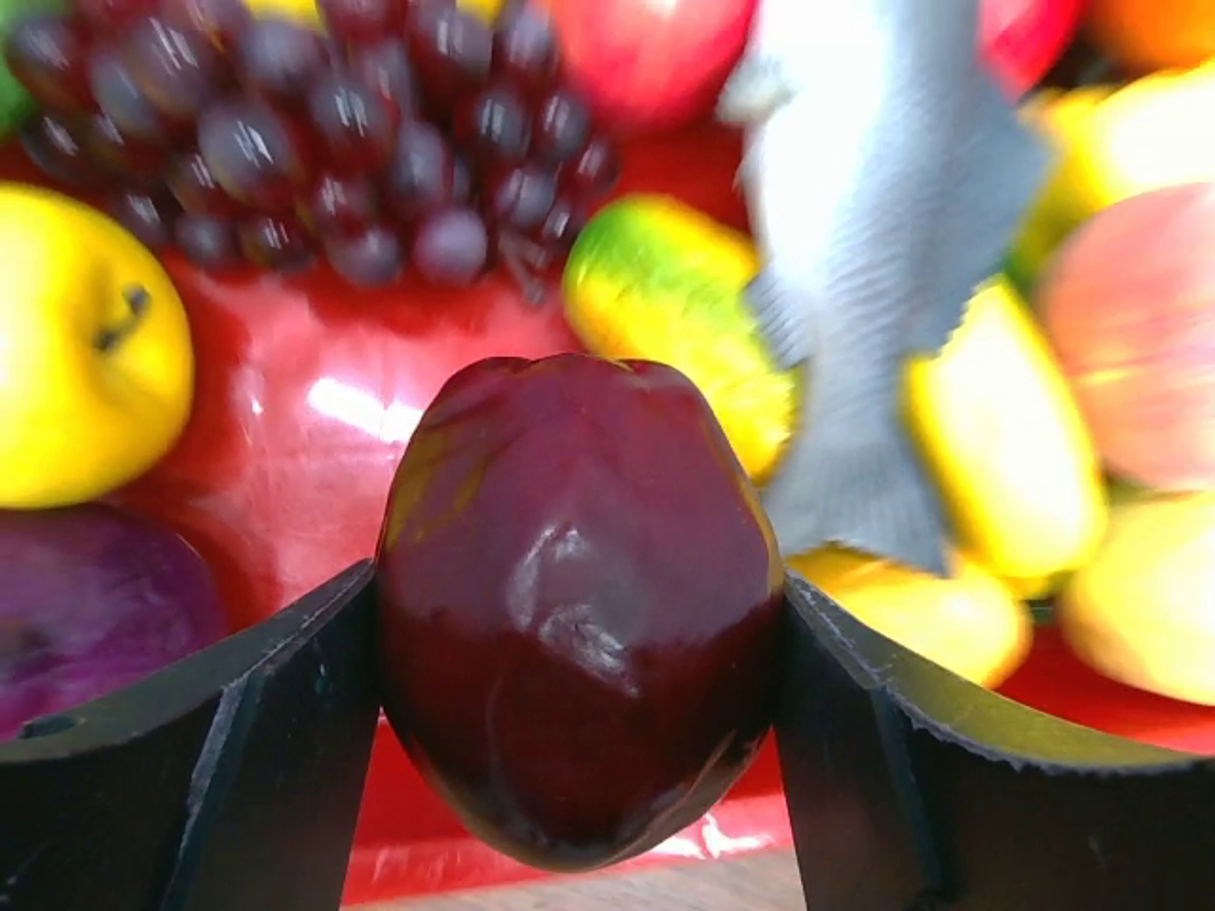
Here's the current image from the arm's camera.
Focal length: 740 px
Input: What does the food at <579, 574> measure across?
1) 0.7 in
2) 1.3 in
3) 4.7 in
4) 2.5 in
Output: 4)
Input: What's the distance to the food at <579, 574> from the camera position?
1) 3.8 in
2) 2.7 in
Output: 1)
